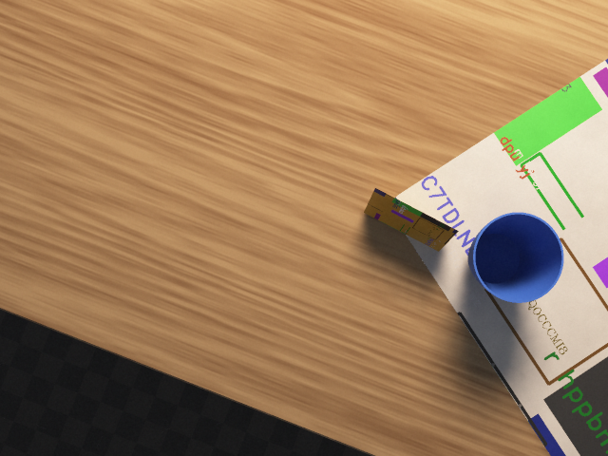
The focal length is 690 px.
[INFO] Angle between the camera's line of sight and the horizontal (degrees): 85 deg
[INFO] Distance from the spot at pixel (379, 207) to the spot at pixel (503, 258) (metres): 0.139 metres
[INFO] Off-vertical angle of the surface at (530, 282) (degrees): 8 deg
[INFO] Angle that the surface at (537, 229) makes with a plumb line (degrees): 6 deg
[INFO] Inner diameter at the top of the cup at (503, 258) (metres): 0.076 metres
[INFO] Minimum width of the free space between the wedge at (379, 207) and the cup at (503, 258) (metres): 0.016 metres
